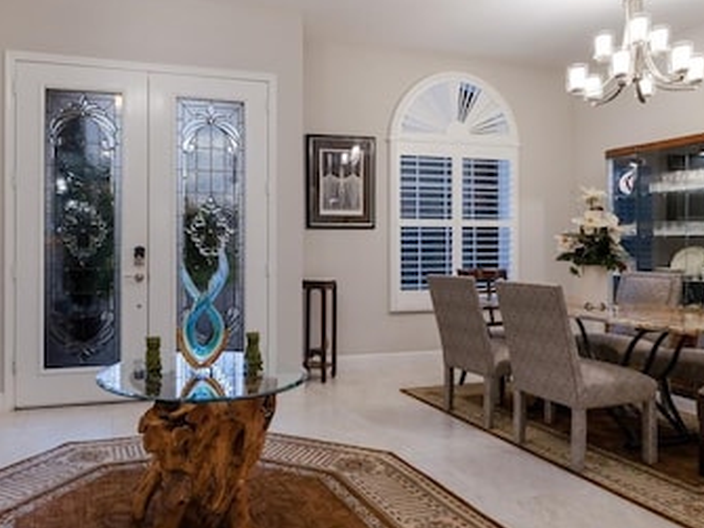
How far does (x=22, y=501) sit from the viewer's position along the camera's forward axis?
2876 millimetres

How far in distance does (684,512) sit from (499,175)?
408 centimetres

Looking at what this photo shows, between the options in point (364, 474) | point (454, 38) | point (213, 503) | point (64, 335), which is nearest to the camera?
point (213, 503)

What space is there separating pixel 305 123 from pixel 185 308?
6.88 ft

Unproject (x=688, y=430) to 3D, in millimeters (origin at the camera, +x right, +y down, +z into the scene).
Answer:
(2016, 1003, 4374)

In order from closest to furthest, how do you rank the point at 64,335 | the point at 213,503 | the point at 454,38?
the point at 213,503
the point at 64,335
the point at 454,38

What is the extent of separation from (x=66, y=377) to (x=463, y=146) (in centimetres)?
420

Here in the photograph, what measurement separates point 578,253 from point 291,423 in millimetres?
2111

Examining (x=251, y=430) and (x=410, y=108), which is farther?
(x=410, y=108)

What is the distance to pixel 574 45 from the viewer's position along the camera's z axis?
619 cm

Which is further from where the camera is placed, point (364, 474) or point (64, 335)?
point (64, 335)

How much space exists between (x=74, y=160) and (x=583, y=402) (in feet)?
11.5

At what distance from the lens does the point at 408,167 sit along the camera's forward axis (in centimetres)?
626

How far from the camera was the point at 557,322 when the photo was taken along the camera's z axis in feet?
11.8

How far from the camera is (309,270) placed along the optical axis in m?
5.89

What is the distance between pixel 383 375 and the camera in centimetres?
573

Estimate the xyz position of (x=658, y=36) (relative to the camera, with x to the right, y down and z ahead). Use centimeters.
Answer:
(187, -142, 431)

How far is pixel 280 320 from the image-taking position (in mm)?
5042

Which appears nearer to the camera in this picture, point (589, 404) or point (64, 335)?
point (589, 404)

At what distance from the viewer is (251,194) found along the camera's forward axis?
4.92m

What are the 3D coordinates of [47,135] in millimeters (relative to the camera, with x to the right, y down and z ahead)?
(-2122, -893, 4301)

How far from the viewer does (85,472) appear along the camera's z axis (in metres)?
3.25

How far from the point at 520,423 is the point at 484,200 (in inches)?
122
